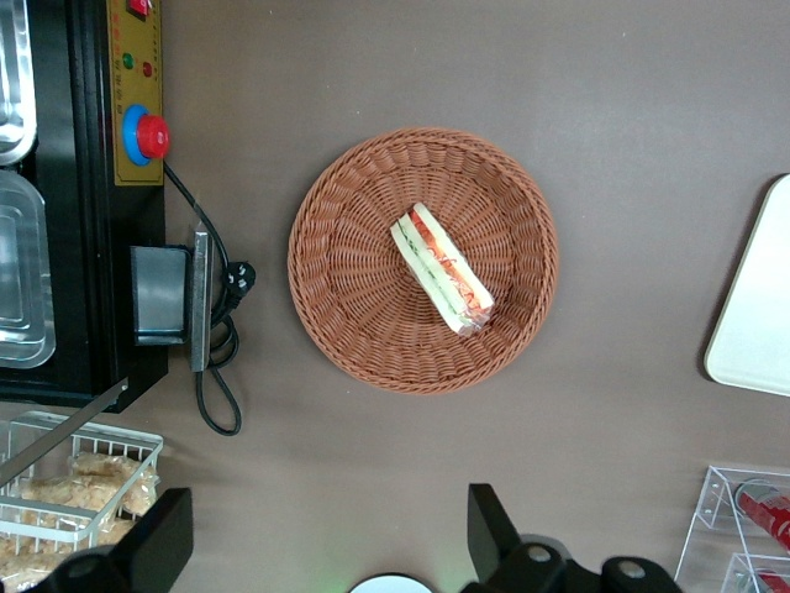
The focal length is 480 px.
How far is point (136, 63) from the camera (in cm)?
45.0
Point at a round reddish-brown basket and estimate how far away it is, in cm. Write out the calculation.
Position in the image: (365, 311)
Opposite edges: (288, 261), (557, 261)
Apparent span = 557 - 288 = 269 px
True span ≈ 29.0 cm
Depth = focal length · true span / apparent span = 480 · 29.0 / 269 = 51.7 cm
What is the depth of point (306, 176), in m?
0.545
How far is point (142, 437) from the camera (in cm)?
61.5
